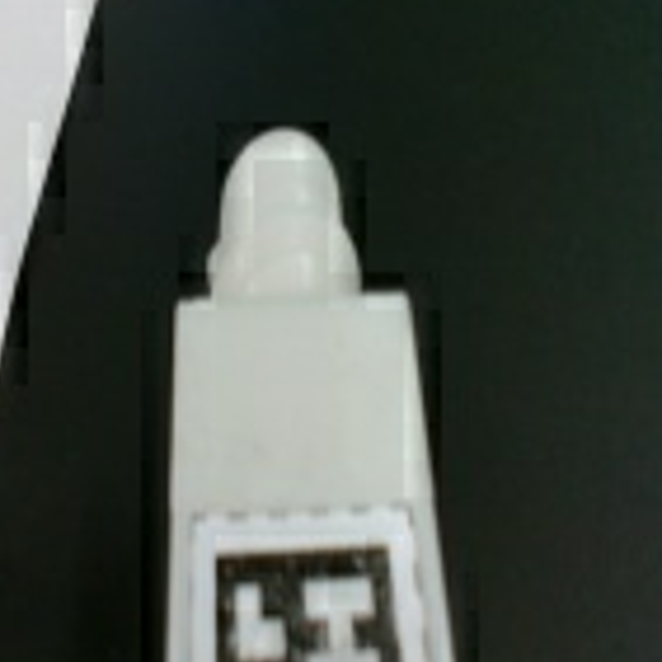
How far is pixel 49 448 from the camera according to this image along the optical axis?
0.115m

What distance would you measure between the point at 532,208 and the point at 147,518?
8.0 centimetres

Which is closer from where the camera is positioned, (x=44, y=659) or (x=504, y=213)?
(x=44, y=659)

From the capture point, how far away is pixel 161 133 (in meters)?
0.148

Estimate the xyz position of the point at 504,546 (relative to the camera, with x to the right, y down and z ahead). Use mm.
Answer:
(26, 19, 115)

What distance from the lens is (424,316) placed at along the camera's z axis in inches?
5.23

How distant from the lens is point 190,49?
159 millimetres

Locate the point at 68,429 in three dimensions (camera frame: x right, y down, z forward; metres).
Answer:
(-0.043, 0.009, 0.117)

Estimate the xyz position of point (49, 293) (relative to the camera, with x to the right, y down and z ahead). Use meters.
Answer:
(-0.050, -0.004, 0.128)

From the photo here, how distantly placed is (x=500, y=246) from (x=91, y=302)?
0.075 meters

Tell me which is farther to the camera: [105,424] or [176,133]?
[176,133]

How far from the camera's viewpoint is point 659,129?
0.158 metres

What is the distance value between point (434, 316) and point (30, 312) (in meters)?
0.071

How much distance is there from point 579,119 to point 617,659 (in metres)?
0.071

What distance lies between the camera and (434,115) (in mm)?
155

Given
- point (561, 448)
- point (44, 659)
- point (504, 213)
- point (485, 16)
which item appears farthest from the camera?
point (485, 16)

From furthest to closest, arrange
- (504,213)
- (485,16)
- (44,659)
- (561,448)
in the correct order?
(485,16)
(504,213)
(561,448)
(44,659)

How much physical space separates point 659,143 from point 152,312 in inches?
4.04

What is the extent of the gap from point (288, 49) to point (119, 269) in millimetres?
50

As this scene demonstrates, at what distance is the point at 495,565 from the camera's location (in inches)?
4.48

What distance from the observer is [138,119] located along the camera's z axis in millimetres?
149

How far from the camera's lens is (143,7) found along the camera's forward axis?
16.4cm

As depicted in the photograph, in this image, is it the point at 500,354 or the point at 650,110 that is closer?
the point at 500,354
